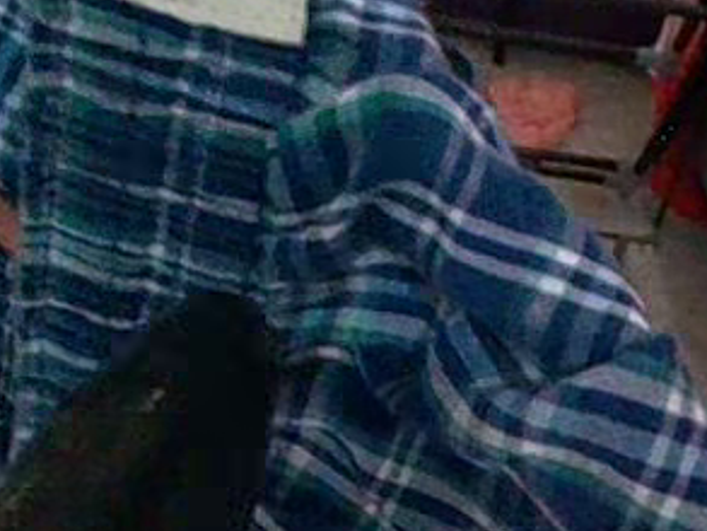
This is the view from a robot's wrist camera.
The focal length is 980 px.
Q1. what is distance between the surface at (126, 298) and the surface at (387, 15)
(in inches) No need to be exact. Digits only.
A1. 2

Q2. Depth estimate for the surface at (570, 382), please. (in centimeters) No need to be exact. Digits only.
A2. 11

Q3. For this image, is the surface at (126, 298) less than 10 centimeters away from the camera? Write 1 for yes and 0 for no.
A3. 0

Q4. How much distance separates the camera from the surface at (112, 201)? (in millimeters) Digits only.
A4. 120

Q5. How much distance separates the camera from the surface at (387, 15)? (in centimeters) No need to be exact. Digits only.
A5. 11

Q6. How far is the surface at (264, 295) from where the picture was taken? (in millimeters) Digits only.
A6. 122

